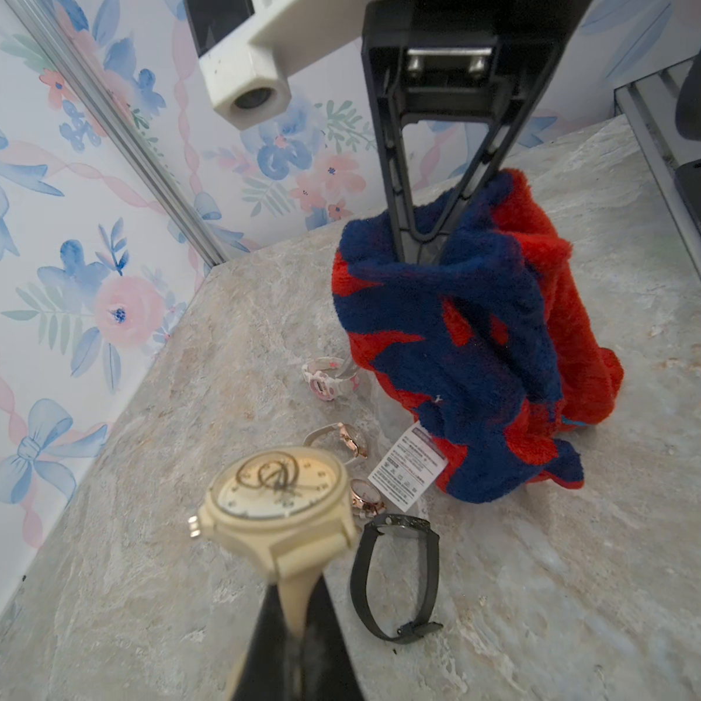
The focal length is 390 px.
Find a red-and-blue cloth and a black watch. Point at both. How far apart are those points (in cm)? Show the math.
Red-and-blue cloth: pixel (471, 337), depth ≈ 16.7 cm
Black watch: pixel (420, 626), depth ≈ 24.2 cm
Difference in the image plane ≈ 16.4 cm
Depth difference = 24.2 - 16.7 = 7.5 cm
Distance = √(difference in the image plane² + depth difference²) = √(16.4² + 7.5²) = 18.0 cm
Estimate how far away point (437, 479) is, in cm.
24.3
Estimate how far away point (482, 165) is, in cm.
14.5
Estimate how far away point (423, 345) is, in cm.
17.7
